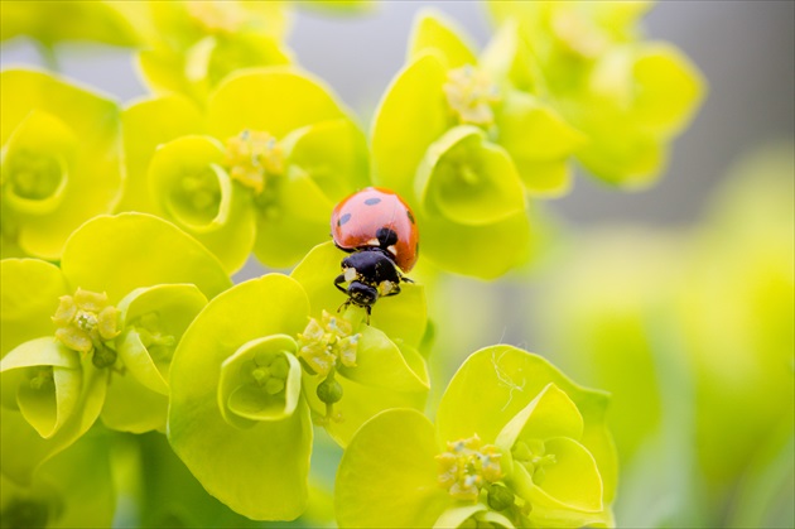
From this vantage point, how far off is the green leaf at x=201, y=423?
Relative to the camera, the green leaf at x=201, y=423 sits at a depth of 8.1 centimeters.
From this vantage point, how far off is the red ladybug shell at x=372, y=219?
Relative to the camera, the red ladybug shell at x=372, y=219 sits at a depth of 8.8 centimeters.
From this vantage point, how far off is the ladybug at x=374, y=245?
Relative to the camera, the ladybug at x=374, y=245 sits at a depth of 8.9 centimeters.
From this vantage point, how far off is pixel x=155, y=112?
Relative to the camera, pixel x=155, y=112 sits at a depth of 9.1 centimeters.
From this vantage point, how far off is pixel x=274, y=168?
Relative to the camera, pixel x=274, y=168 sits at a depth of 9.0 centimeters.
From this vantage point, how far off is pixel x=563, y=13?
Relative to the camera, pixel x=563, y=13 sits at a depth of 11.5 centimeters.
